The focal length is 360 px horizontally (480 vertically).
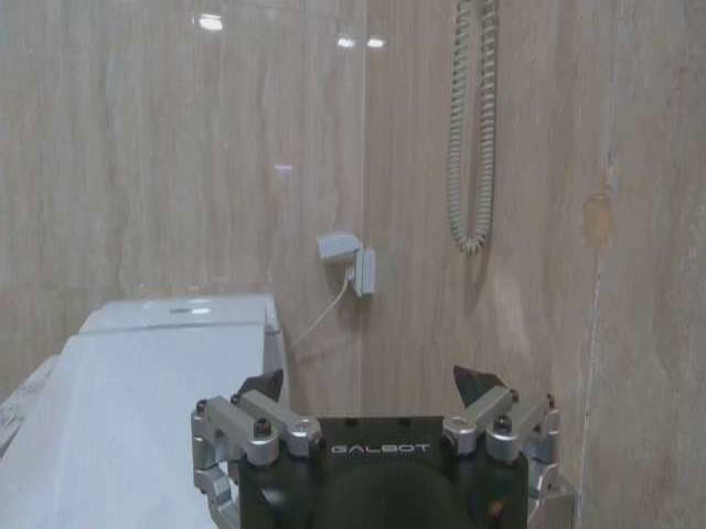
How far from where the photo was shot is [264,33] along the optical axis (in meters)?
1.030

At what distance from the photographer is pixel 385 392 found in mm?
901

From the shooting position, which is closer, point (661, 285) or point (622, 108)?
point (661, 285)

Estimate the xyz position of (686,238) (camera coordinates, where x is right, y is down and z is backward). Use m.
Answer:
(0.234, -0.015, -0.246)

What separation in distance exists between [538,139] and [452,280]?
8.92 inches

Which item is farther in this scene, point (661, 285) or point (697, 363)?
point (661, 285)

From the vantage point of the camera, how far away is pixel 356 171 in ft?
3.602

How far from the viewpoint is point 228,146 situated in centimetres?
100.3

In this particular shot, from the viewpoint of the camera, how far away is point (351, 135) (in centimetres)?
109.1

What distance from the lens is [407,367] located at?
2.503 feet

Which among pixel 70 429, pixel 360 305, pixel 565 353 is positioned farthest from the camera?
pixel 360 305

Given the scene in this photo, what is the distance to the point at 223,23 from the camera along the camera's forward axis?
3.294 feet

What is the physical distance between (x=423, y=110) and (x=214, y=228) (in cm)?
64.1

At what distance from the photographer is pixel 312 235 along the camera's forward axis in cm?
107.3

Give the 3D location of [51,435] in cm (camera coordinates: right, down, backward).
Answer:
(-46.8, 19.5, -54.1)

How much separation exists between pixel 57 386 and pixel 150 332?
6.25 inches

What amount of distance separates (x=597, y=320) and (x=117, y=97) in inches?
44.42

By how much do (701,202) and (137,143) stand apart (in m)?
1.116

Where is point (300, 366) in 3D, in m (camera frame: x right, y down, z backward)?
(-0.166, 0.226, -1.090)

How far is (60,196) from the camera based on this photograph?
934mm

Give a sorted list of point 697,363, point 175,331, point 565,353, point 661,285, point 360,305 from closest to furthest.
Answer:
1. point 697,363
2. point 661,285
3. point 565,353
4. point 175,331
5. point 360,305

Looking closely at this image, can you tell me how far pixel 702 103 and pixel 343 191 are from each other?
897mm

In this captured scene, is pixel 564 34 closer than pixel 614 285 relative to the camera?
No
